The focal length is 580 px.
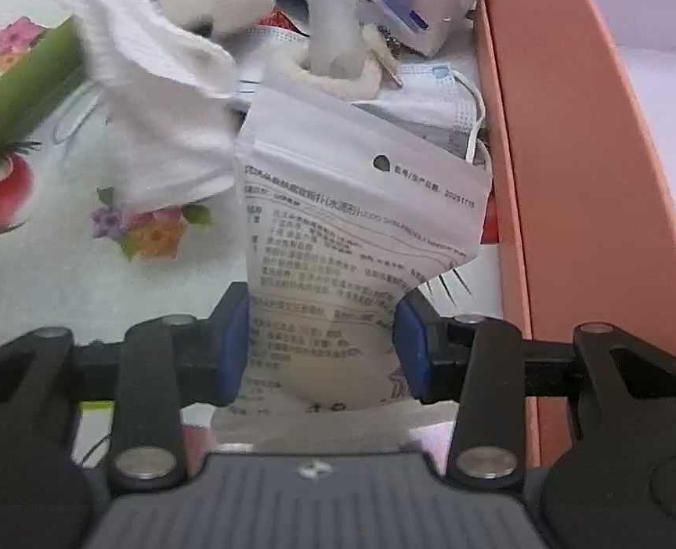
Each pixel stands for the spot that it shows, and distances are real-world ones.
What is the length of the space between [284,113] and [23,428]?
0.089m

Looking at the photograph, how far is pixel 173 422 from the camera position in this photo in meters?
0.069

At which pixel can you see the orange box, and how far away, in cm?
(568,111), 17.2 cm

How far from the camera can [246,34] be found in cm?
27.9

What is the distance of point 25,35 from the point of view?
0.325 meters

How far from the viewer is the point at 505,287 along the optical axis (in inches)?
9.22

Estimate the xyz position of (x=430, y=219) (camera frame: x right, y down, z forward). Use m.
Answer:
(0.023, -0.013, 0.141)

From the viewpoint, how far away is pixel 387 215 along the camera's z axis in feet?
0.447

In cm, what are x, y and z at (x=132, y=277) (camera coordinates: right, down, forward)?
(-8.8, 0.3, 24.1)

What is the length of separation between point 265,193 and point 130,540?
0.091 meters

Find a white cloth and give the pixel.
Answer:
(153, 80)

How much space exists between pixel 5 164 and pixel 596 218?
279 mm

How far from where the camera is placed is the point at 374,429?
0.511 feet

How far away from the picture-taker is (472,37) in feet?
1.076

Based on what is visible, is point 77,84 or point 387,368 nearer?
point 387,368

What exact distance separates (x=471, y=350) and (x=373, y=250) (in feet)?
0.164

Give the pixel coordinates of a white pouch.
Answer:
(356,221)

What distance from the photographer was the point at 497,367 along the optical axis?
8.4cm

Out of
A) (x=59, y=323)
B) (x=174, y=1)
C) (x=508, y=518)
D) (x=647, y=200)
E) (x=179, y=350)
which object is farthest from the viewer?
(x=174, y=1)

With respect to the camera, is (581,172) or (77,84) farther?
(77,84)
